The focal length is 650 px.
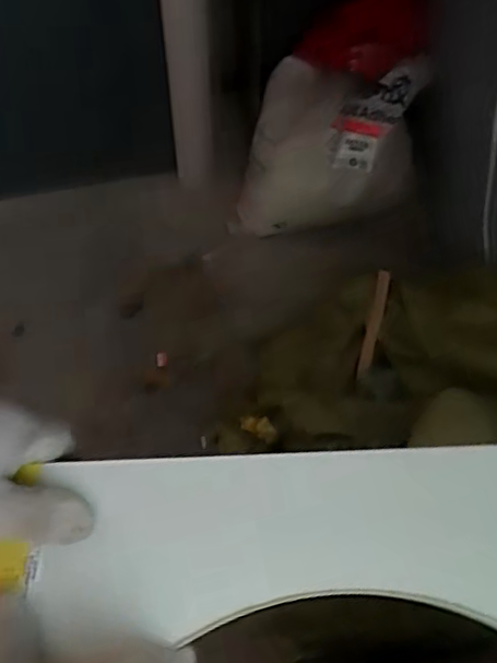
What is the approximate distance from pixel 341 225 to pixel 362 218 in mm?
45

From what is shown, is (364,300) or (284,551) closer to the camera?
(284,551)

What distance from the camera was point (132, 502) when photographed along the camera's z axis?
39.9cm

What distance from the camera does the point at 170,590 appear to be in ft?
1.377

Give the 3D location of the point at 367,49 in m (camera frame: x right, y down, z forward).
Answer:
(0.222, -0.525, 1.176)

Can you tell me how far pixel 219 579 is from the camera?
1.397 feet

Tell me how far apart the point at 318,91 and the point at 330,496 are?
1.015m

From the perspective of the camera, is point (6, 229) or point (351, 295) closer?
point (351, 295)

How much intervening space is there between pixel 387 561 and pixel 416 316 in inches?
23.40

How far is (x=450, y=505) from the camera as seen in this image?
424 mm

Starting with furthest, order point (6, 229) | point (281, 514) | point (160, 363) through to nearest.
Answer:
point (6, 229) > point (160, 363) > point (281, 514)

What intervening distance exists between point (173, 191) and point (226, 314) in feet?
1.099

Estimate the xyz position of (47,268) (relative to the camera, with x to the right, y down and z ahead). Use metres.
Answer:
(-0.447, -0.142, 1.459)

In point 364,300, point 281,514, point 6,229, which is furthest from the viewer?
point 6,229

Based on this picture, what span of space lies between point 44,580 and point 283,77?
1.121 m

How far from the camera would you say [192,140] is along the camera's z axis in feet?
5.033

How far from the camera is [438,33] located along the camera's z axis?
126.7 centimetres

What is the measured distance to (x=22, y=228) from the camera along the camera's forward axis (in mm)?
1443

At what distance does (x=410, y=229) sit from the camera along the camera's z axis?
1.405 metres

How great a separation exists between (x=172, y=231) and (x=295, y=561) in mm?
1095

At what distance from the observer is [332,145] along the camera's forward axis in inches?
47.32

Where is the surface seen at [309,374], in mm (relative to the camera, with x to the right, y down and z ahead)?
(112, 77, 1187)

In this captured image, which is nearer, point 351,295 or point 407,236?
point 351,295
